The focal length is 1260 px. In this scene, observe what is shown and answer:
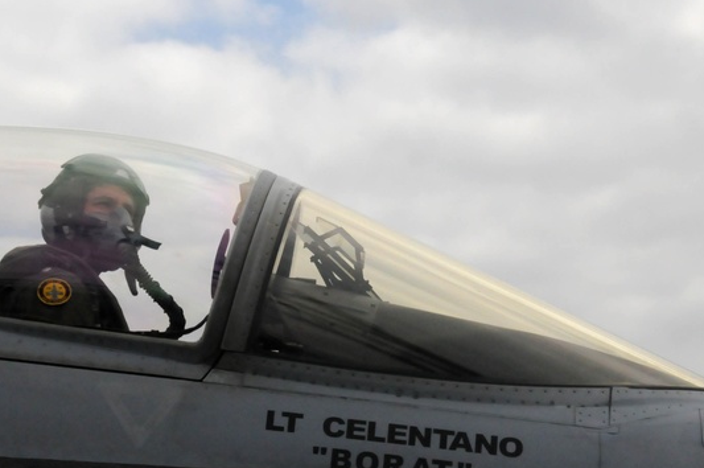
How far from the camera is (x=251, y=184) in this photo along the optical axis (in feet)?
17.2

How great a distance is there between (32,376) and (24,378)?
3 centimetres

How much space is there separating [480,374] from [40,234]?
1.77 meters

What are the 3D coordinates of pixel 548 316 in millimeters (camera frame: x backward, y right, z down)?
(-5121, 806, 339)

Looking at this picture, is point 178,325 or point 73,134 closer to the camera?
point 178,325

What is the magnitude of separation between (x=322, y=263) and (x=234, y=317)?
1.60 ft

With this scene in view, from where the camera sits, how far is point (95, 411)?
434cm

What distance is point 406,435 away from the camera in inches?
172

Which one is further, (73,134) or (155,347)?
(73,134)

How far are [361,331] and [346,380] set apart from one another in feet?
0.79

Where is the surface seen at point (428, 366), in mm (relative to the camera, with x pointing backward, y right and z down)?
(-4642, 283, 490)

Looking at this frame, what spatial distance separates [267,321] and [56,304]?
77cm

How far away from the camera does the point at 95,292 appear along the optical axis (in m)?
4.71

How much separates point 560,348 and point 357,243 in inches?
36.4

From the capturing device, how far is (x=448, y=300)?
196 inches

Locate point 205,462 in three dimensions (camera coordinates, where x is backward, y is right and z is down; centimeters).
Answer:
(-427, -49, 76)

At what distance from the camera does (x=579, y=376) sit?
185 inches

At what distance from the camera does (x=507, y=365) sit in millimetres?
4699

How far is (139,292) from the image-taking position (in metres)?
4.72

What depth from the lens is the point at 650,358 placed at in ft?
16.4
